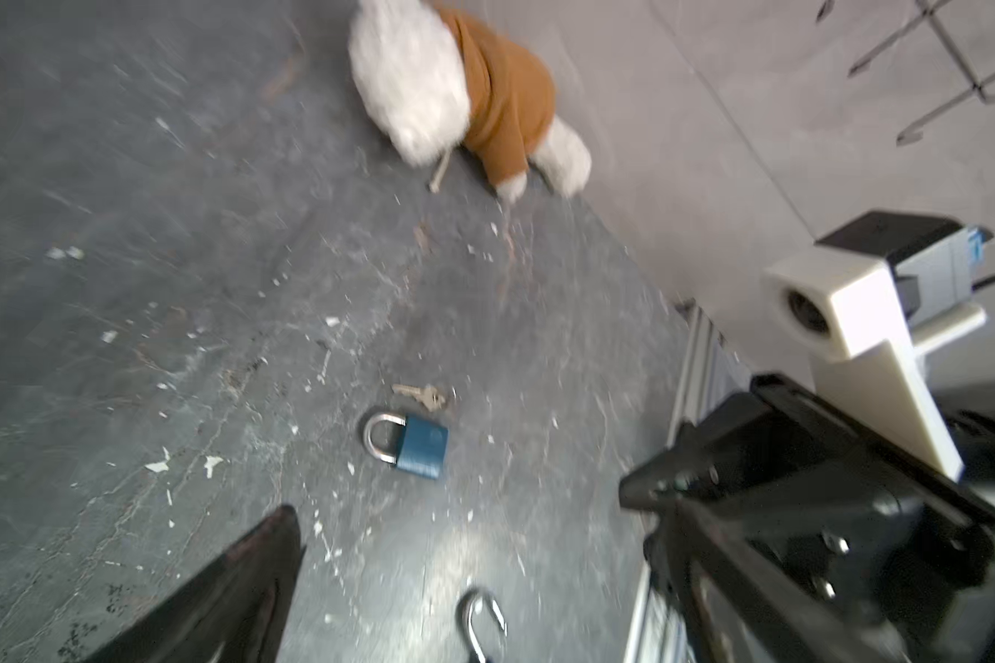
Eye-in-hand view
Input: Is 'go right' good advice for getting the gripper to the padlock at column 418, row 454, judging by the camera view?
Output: No
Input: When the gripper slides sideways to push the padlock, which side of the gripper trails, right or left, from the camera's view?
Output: Right
